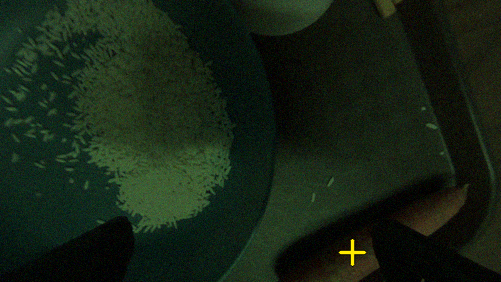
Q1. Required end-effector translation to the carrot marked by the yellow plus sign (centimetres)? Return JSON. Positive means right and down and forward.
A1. {"right_cm": 5.9, "down_cm": 5.1, "forward_cm": 3.4}

